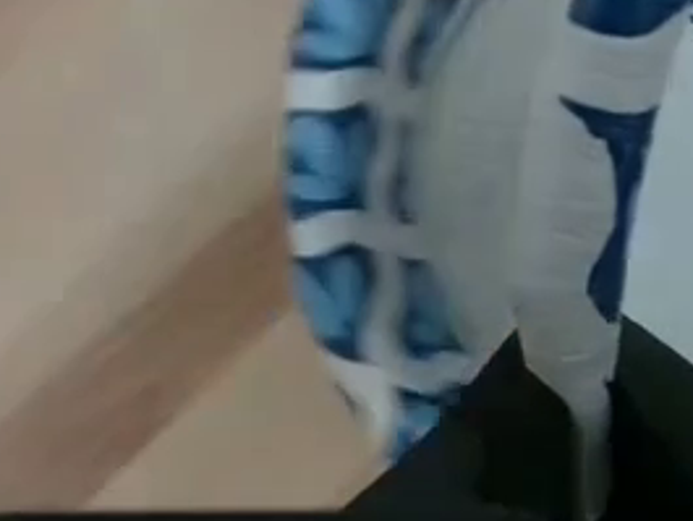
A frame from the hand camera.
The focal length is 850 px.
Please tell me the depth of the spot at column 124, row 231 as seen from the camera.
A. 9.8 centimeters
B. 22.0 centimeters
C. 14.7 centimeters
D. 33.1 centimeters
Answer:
B
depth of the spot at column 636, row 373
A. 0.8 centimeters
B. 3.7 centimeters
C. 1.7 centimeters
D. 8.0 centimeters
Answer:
D
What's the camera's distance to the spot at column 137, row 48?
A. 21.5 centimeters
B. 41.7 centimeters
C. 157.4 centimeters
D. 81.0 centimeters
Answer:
A
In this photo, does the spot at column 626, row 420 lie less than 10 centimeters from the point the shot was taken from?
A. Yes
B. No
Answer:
A
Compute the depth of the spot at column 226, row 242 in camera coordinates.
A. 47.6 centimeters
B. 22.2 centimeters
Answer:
B
